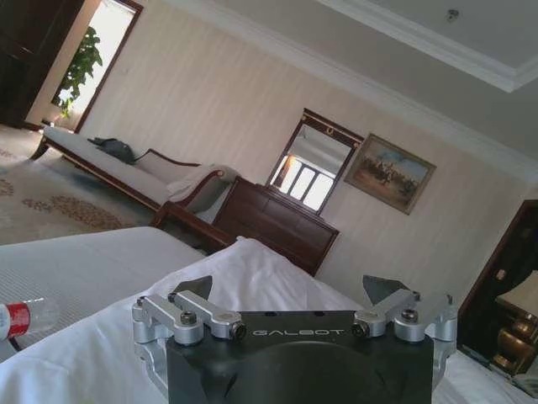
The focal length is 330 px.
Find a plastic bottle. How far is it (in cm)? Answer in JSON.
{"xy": [30, 316], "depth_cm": 61.8}
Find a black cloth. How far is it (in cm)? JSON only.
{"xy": [113, 146], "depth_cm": 361.7}
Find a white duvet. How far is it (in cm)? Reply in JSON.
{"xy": [87, 364], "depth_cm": 40.9}
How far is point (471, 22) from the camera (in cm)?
230.0
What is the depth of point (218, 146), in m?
3.84
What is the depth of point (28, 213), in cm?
216.0
